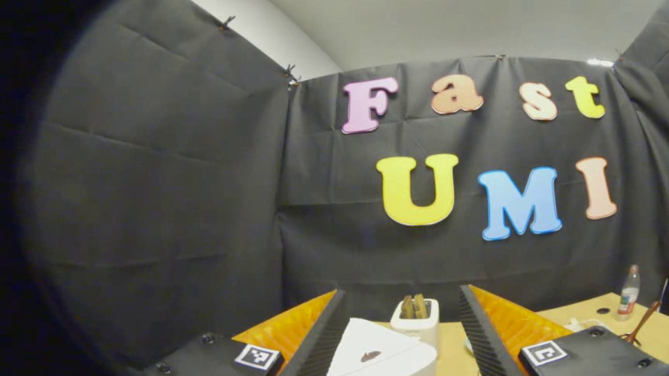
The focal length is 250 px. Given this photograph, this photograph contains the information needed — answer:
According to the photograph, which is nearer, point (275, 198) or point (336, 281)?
point (336, 281)

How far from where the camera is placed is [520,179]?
0.790 meters

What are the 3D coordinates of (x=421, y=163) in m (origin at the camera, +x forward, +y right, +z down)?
(0.993, 0.366, -0.120)

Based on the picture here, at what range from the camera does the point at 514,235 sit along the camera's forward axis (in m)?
0.758

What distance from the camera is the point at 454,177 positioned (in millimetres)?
919

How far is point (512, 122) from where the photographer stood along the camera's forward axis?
0.843 metres

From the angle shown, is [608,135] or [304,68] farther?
[304,68]

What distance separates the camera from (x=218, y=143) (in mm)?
992

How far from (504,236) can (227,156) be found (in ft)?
3.998

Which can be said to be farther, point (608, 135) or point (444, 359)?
point (608, 135)

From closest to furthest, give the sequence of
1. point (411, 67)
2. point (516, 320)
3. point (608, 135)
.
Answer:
point (516, 320), point (608, 135), point (411, 67)

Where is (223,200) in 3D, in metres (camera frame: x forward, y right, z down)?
(0.997, -0.483, 0.060)

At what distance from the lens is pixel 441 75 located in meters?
1.048

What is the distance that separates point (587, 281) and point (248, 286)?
1472 mm

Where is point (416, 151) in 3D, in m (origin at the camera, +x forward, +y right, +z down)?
(1.016, 0.350, -0.181)

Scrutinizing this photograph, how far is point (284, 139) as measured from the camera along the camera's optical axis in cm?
137.6

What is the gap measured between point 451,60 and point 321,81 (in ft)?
2.525

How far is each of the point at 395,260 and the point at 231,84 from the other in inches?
46.97

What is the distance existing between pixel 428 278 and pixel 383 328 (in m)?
0.482

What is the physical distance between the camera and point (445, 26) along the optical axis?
6.288ft

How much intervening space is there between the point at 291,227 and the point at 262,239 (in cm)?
16.1

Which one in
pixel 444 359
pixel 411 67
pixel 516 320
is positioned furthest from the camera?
pixel 411 67

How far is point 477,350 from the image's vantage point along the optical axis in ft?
0.270
